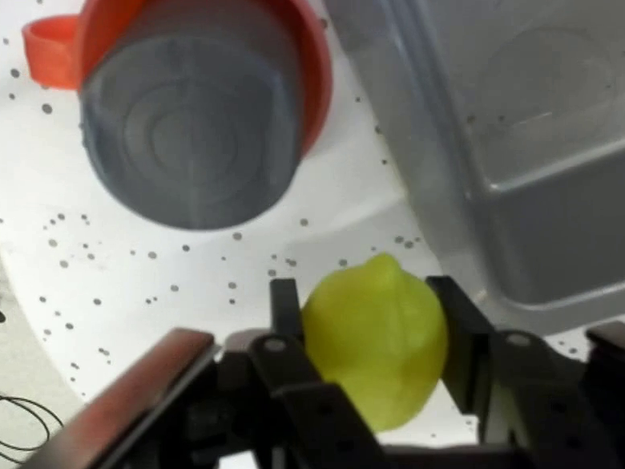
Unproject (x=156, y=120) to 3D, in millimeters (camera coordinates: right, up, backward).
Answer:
(-29, 21, -108)

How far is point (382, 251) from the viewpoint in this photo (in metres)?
0.200

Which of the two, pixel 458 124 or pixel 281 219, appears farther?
pixel 458 124

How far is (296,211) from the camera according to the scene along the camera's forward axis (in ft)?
0.636

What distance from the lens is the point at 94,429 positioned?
9.4 cm

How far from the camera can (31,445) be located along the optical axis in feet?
3.829

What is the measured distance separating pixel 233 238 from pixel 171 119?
0.096 meters

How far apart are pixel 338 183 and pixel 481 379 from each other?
0.077 m

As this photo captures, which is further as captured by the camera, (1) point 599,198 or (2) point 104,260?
(1) point 599,198

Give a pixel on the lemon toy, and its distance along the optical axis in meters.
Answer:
(373, 346), 0.140 meters

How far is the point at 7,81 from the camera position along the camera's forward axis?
0.578ft

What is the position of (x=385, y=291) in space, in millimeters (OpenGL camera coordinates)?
(18, -14, -145)

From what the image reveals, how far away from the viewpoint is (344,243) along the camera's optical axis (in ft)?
0.654

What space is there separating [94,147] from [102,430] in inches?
2.06

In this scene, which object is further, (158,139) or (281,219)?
(281,219)

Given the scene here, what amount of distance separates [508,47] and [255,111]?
15.9 cm

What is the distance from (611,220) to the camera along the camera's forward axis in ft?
0.737

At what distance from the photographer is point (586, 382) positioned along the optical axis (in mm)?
124
